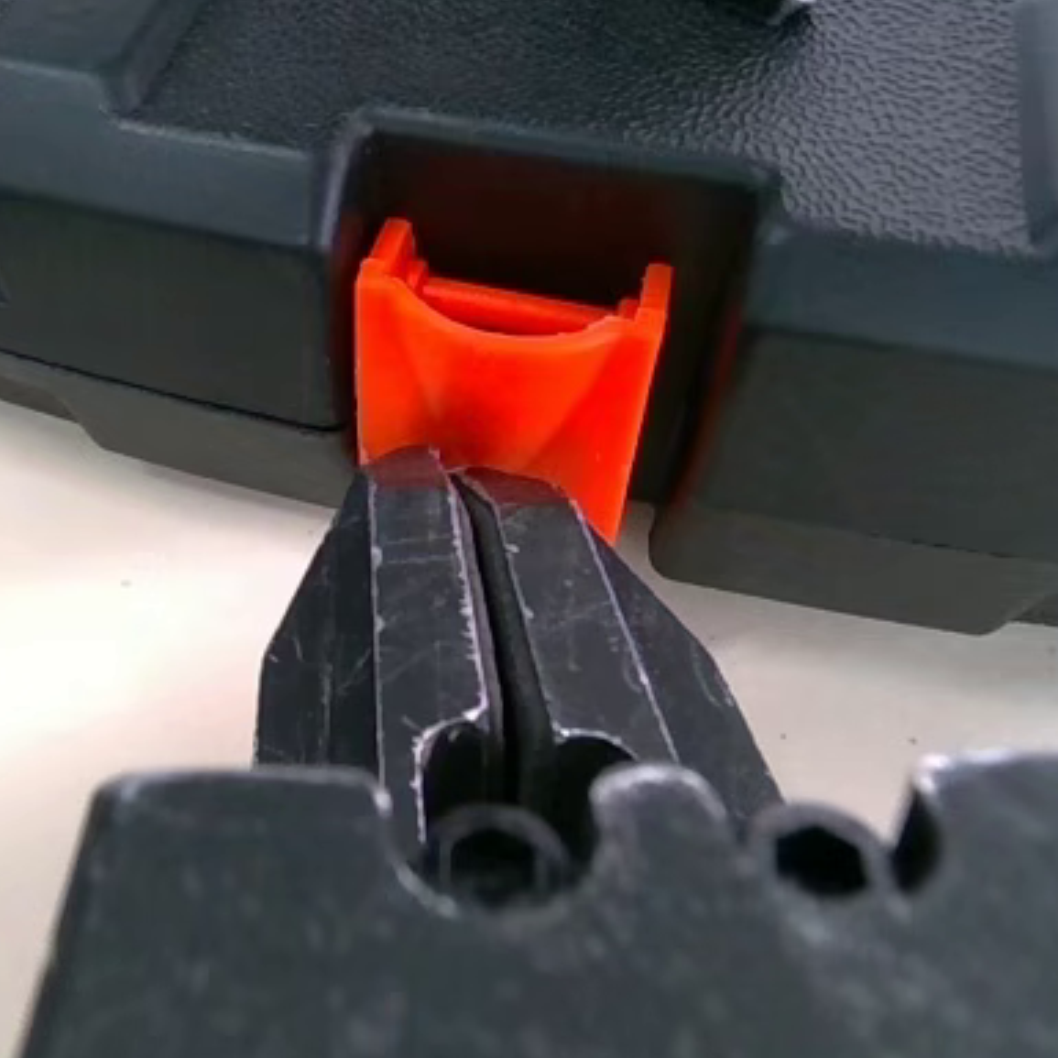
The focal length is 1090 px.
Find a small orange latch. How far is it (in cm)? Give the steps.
Pixel: (512, 369)
Endpoints: (353, 336), (645, 403)
Size in pixels = √((645 − 353)² + (403 − 336)²) = 300 px
True size ≈ 2.6 cm
Distance from the camera = focal length × true size ÷ size in pixels = 1090 × 2.6 ÷ 300 = 9.4 cm
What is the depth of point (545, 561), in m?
0.073
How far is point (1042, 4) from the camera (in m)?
0.094
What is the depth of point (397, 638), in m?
0.066
